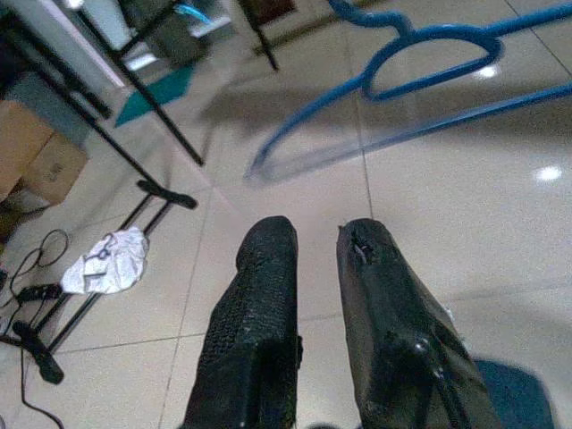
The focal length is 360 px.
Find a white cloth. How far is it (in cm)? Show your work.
Location: (112, 267)
Endpoints: (79, 293), (146, 237)
Apparent size = sqrt((146 - 79)**2 + (293 - 237)**2) = 87 px
Physical size ~ 27.1 cm
Distance = focal length * physical size / apparent size = 360 * 27.1 / 87 = 112.1 cm
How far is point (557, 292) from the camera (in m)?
0.660
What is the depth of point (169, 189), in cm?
130.3
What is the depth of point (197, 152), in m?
1.367
